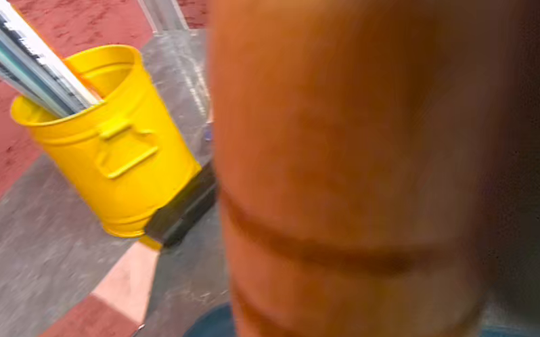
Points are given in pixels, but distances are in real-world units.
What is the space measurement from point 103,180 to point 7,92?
0.25 metres

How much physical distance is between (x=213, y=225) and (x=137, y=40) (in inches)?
15.78

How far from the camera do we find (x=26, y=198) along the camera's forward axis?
0.48 m

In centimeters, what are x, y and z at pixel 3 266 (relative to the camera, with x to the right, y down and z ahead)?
(-21.8, 7.7, 42.5)

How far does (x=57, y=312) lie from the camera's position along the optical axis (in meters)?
0.37

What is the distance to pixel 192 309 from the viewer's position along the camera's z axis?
32.8 centimetres

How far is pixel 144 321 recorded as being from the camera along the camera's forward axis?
33.4 cm

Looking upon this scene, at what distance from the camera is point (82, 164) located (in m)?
0.35

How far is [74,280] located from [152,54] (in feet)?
1.09

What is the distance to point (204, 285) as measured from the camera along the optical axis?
1.113 ft

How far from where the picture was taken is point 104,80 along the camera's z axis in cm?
39.8

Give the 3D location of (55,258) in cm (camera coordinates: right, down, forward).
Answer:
(-17.1, 6.9, 41.1)

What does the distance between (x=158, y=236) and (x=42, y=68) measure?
0.14m

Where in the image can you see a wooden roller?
(345, 181)

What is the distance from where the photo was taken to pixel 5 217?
0.47 meters
